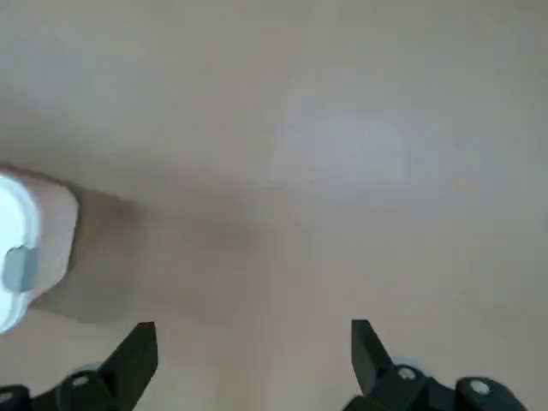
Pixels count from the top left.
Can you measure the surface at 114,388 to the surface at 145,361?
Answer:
0.9 in.
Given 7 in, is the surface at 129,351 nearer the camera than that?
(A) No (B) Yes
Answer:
B
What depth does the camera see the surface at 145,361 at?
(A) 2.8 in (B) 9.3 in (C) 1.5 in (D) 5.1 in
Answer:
D
